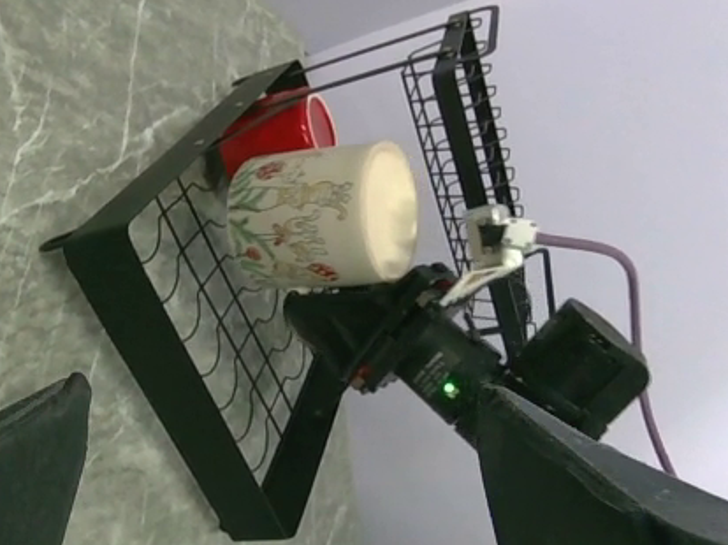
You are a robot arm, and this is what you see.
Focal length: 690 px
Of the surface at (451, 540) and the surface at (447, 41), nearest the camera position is the surface at (447, 41).
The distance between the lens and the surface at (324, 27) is 37.1 inches.
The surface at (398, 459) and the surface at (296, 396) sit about 9.3 inches from each other.
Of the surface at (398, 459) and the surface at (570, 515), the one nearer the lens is the surface at (570, 515).
